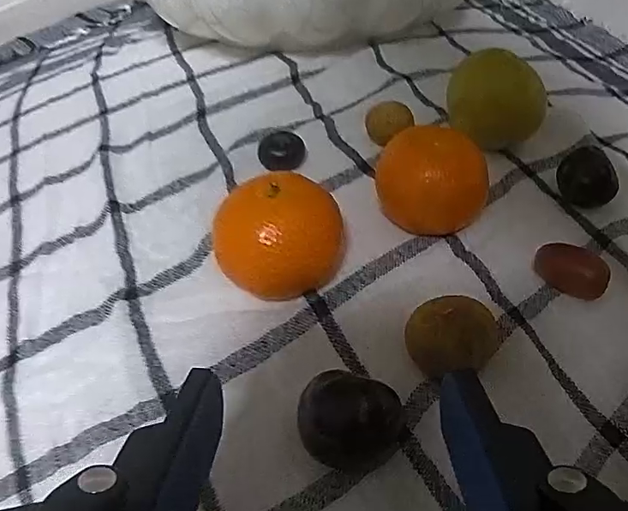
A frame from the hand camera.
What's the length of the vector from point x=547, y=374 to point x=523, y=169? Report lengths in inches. Close to 4.4 in.
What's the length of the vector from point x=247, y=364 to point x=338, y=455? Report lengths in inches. Close to 2.0 in.
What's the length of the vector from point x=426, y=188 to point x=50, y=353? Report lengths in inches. Close to 6.0 in.
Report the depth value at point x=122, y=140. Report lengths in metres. Roughly 0.275 m from the viewpoint.
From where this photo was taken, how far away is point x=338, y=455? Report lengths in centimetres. That's 13.1 cm.
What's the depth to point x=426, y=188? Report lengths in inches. I'd estimate 7.3 in.
